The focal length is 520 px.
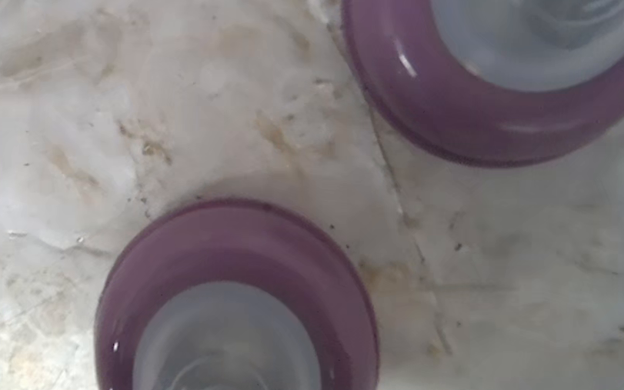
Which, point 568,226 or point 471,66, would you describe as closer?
point 471,66

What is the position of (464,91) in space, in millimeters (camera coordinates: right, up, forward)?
(29, 20, 110)

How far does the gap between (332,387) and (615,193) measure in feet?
0.259

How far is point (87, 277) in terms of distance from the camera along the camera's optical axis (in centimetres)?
12.8

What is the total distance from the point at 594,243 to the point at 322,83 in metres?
0.072

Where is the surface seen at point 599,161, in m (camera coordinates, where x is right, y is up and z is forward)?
(0.064, 0.008, 0.134)

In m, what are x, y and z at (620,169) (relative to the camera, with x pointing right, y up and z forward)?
(0.069, 0.006, 0.135)

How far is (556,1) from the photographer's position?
99 millimetres

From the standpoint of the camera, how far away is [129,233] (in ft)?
0.419

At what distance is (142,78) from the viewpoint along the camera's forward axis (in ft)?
0.406

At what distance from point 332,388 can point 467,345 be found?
4.2cm

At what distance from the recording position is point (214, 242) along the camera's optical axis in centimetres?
11.1

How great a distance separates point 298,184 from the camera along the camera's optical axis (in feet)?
0.425

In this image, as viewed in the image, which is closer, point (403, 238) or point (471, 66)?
point (471, 66)

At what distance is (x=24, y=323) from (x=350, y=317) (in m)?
0.086

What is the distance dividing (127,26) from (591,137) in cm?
10.6

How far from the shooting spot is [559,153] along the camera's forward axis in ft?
0.393

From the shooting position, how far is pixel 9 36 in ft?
0.393

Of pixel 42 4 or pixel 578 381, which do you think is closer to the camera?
pixel 42 4

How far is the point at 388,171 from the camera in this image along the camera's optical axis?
13.1cm

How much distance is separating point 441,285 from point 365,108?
44mm
